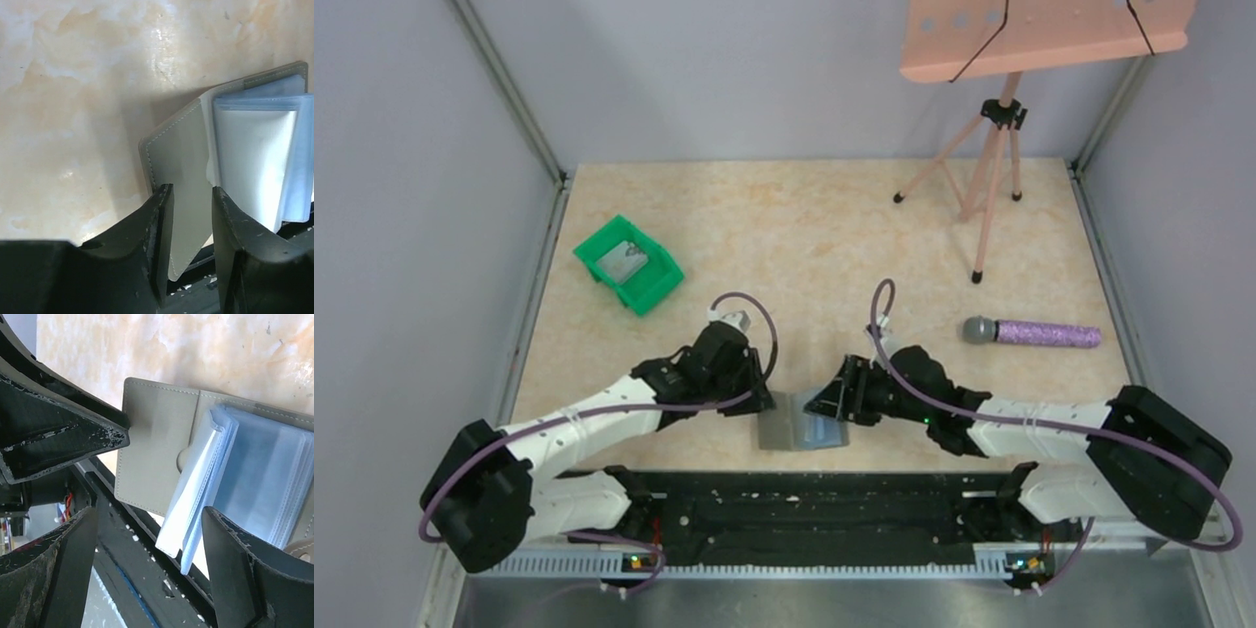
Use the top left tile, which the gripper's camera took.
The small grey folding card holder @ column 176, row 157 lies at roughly 16.4 centimeters from the camera.
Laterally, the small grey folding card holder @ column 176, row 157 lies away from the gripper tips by 0.8 centimeters left.
